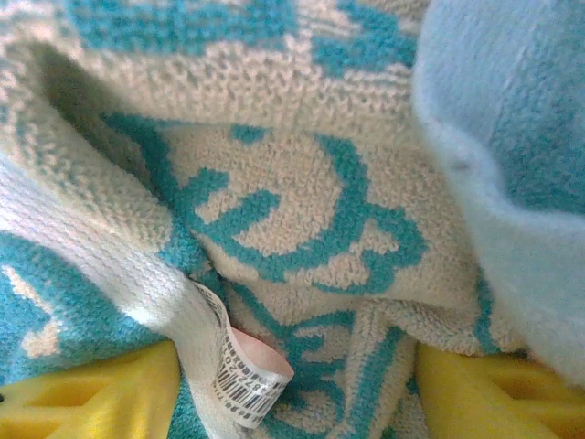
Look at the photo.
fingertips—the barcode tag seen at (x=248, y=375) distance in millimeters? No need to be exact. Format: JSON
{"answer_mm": 16}
